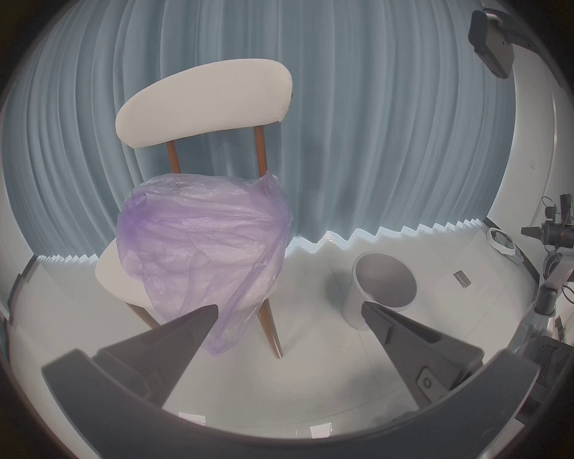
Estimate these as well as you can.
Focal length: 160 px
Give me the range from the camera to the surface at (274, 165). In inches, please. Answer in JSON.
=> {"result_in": 22.9}
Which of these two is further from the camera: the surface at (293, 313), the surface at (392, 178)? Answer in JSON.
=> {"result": "surface at (392, 178)"}
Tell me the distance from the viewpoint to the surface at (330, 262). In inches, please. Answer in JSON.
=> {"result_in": 30.4}
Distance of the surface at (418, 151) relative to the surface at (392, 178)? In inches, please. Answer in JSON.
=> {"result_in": 8.7}
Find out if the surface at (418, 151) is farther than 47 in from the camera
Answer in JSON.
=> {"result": false}
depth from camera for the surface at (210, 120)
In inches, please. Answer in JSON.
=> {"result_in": 11.9}
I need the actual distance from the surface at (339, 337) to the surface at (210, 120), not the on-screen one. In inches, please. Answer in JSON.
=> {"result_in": 30.4}
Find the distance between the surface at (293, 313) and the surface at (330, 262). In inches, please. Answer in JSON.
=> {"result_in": 13.0}
